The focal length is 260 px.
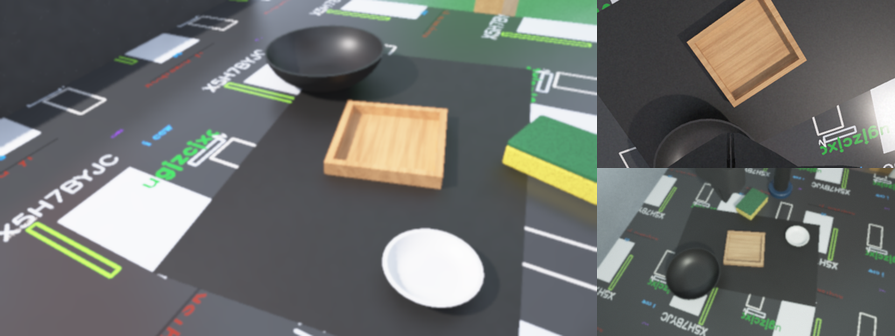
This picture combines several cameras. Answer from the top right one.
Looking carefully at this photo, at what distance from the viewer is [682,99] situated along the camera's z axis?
399mm

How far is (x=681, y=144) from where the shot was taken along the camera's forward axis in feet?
1.341

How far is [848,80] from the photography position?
1.358 feet

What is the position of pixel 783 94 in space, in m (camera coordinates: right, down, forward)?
(0.058, 0.017, 0.411)

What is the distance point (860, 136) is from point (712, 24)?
0.303 m

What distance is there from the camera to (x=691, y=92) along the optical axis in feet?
1.304

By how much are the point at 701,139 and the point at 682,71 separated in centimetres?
11.5

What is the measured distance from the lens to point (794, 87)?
409 mm

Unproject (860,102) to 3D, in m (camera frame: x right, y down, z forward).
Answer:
(0.183, 0.030, 0.426)

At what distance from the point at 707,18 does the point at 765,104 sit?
6.23 inches

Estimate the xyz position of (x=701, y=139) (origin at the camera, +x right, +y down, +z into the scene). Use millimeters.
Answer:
(-72, 89, 415)

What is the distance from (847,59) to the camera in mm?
405

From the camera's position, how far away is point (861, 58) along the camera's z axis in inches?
15.99

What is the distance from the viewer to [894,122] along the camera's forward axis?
441 millimetres

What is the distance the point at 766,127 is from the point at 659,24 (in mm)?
228

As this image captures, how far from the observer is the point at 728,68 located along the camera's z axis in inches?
15.32
